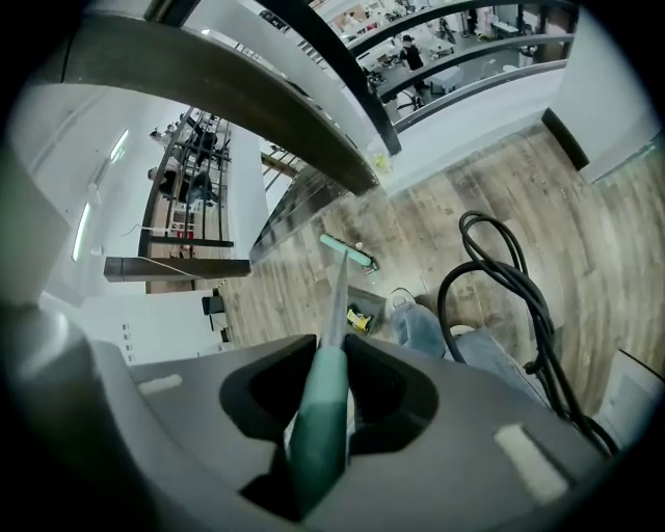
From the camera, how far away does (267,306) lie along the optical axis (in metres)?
1.42

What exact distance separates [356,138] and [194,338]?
3.04 metres

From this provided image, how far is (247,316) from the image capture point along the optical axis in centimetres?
168.6

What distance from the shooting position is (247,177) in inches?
80.19

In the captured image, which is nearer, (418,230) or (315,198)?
(418,230)

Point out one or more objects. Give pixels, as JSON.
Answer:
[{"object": "broom handle", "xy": [320, 416]}]

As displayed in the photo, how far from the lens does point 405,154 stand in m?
0.62

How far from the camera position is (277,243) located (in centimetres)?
131.5

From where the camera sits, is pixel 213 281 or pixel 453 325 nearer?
pixel 453 325

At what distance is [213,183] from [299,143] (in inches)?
122.07

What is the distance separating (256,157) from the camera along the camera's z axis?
2315 mm

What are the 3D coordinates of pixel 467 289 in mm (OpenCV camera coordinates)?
(593, 126, 569)

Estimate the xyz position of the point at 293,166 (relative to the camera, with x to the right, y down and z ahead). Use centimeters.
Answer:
(-93.0, -221.1, 331.7)

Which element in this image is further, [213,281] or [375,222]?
[213,281]

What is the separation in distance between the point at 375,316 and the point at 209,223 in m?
3.77

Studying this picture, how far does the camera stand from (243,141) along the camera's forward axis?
2228 mm

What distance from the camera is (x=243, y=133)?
90.83 inches

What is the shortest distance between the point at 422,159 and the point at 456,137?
20.2 centimetres
